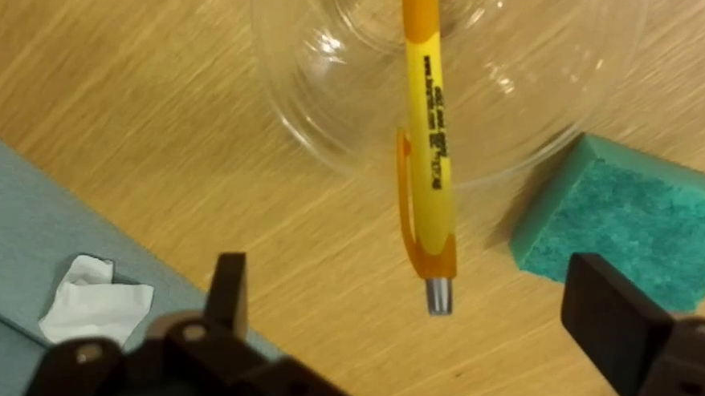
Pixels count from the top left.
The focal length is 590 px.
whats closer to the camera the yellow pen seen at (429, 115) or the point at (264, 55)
The yellow pen seen at (429, 115).
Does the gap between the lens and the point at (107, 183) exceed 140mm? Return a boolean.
True
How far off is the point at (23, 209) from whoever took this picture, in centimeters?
About 60.2cm.
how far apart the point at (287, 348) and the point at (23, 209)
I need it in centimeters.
About 42.8cm.
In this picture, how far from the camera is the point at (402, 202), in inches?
About 7.1in.
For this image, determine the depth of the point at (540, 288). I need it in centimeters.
About 29.6cm.
